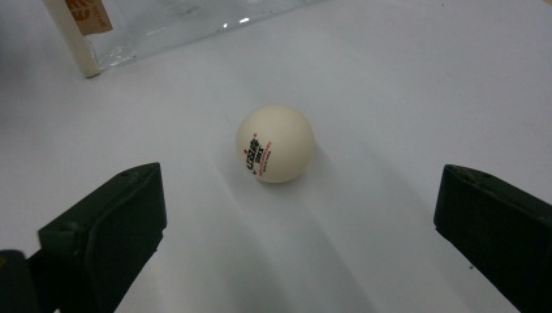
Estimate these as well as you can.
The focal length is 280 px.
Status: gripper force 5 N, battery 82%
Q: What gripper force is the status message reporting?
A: 5 N
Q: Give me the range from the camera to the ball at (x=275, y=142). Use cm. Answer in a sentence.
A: From where the picture was taken, the ball at (x=275, y=142) is about 12.7 cm away.
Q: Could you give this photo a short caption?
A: Ball between gripper jaws
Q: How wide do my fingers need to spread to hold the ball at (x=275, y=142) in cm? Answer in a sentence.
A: Measured across, the ball at (x=275, y=142) comes to 3.8 cm.
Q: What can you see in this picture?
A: A pale ball with dark and red printing sits on a plain white surface between two dark gripper jaws, with part of a clear plastic item at the top left.
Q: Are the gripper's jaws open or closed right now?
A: Open
